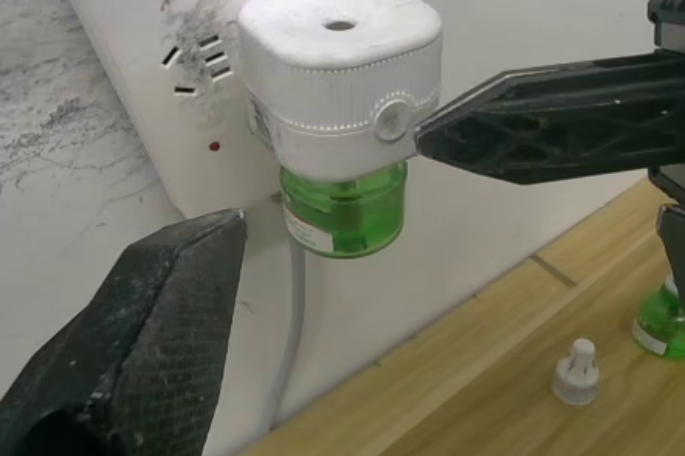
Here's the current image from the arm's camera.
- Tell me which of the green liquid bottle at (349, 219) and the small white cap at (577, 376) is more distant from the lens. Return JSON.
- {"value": "small white cap"}
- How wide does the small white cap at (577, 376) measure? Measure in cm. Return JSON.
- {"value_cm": 2.5}
